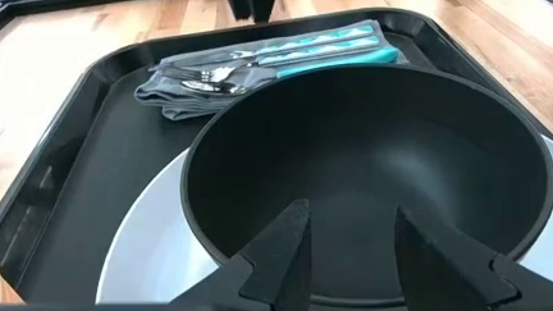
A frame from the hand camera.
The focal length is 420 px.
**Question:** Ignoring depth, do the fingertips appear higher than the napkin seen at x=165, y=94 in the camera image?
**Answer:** No.

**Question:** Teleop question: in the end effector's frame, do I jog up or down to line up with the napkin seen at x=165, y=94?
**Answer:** The gripper should go down.

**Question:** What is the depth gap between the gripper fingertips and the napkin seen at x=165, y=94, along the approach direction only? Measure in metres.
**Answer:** Close to 0.246 metres.

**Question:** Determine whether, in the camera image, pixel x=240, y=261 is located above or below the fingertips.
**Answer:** Pixel x=240, y=261 appears below the fingertips in the camera image.

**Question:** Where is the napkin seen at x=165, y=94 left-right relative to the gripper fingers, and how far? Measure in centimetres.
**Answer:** Should be 13.8 centimetres left.

